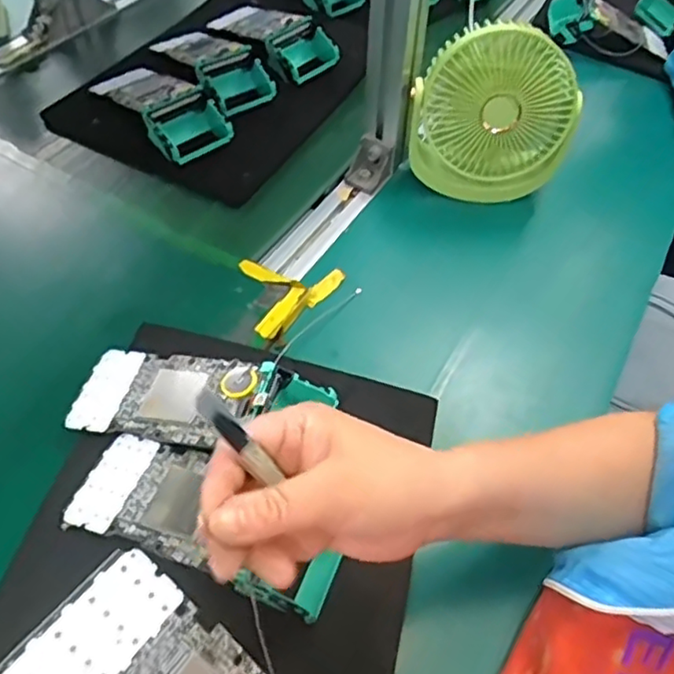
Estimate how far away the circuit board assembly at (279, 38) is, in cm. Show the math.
Opposite edges: (206, 25), (339, 58)
Physical size ≈ 16.5 cm
Size in the image = √((339 - 206)² + (58 - 25)²) = 137 px
Focal length ≈ 620 px
Distance from the camera = focal length · physical size / size in the image = 620 · 16.5 / 137 = 74.7 cm
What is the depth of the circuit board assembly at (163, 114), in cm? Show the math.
Opposite edges: (89, 91), (233, 136)
Physical size ≈ 16.0 cm
Size in the image = √((233 - 89)² + (136 - 91)²) = 151 px
Distance from the camera = focal length · physical size / size in the image = 620 · 16.0 / 151 = 65.7 cm
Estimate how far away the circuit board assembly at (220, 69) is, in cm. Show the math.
Opposite edges: (149, 47), (276, 93)
Physical size ≈ 15.3 cm
Size in the image = √((276 - 149)² + (93 - 47)²) = 135 px
Distance from the camera = focal length · physical size / size in the image = 620 · 15.3 / 135 = 70.3 cm
